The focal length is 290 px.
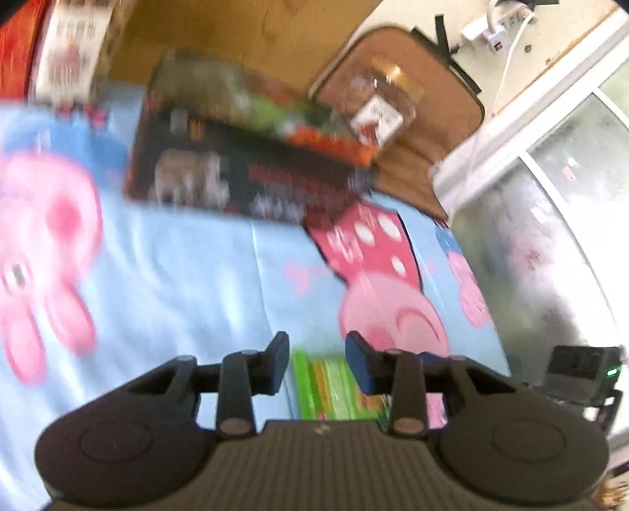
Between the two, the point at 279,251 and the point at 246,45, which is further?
the point at 246,45

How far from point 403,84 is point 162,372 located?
41.0 cm

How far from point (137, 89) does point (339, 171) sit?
0.271 metres

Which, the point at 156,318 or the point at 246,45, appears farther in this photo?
the point at 246,45

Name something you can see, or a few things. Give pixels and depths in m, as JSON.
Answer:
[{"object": "dark box", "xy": [243, 173], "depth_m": 0.197}, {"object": "green snack packet", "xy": [338, 387], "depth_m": 0.185}, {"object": "blue cartoon-print cloth", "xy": [196, 275], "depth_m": 0.183}]

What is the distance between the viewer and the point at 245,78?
0.766ft

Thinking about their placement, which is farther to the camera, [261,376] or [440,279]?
[440,279]

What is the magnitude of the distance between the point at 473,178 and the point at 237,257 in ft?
2.000

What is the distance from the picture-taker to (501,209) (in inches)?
22.20

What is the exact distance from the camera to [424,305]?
338mm

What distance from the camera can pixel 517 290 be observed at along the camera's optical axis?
526mm

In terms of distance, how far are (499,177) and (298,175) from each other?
0.569 meters

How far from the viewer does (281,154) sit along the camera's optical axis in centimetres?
19.5

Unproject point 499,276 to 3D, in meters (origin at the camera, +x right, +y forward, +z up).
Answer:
(0.391, 0.561, -0.014)

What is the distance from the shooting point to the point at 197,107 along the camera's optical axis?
0.467 ft

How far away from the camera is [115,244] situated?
154 mm

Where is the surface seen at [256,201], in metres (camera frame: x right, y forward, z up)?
(-0.052, 0.225, 0.055)

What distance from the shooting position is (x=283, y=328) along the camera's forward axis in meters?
0.203
